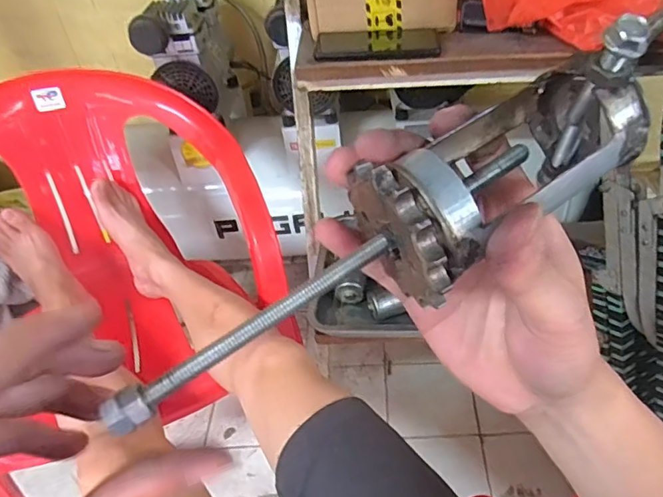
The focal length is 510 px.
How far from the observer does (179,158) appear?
1113 millimetres

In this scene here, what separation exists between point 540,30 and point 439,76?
14.8cm

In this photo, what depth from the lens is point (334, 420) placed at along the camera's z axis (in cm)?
54.7

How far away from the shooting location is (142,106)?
909 millimetres

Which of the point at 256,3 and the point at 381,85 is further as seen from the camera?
the point at 256,3

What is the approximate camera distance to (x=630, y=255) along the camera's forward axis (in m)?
0.623

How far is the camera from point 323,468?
20.62 inches

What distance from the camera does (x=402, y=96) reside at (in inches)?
39.88

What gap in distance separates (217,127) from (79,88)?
223 mm

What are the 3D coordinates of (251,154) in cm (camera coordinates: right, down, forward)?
(-16.2, -19.7, 112.8)

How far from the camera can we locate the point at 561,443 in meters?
0.253

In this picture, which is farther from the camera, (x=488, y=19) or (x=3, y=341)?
(x=488, y=19)

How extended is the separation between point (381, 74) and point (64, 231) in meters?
0.633

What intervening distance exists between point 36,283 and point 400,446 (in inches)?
25.76

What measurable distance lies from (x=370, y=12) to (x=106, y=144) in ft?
1.671

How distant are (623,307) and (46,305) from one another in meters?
0.876

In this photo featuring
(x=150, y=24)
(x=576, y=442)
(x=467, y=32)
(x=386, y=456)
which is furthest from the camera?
(x=150, y=24)

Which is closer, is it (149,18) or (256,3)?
(149,18)

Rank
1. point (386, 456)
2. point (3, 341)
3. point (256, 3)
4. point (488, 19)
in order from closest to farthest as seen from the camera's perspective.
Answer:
1. point (3, 341)
2. point (386, 456)
3. point (488, 19)
4. point (256, 3)

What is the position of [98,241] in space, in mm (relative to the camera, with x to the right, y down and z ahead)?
(-414, -11, 985)

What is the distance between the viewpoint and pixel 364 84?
2.210 ft

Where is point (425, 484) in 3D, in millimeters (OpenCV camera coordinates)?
(96, 238, 502)

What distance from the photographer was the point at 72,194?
944mm
